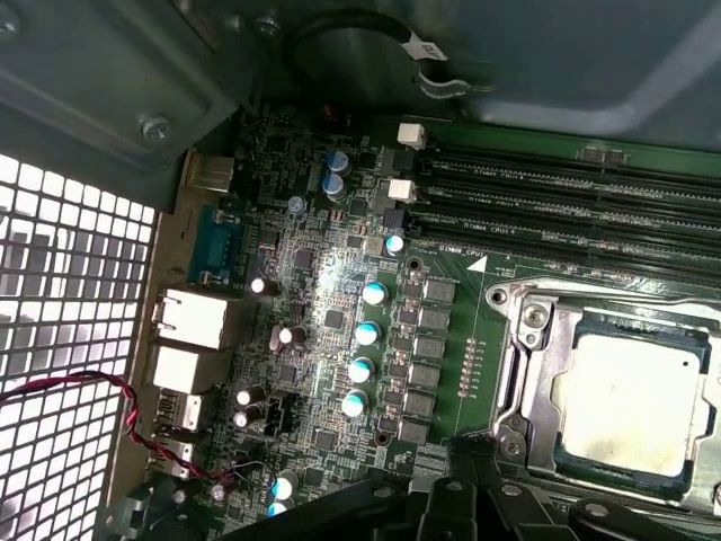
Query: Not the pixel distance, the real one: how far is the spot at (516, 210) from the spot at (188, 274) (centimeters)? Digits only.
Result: 12
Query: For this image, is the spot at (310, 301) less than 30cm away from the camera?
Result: yes
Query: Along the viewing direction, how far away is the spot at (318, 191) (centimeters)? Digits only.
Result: 18
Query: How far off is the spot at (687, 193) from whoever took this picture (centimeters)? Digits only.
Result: 15
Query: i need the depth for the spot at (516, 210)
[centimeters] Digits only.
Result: 16
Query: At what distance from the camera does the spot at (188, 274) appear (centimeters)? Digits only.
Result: 17
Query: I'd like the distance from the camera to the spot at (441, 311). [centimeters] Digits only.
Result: 16
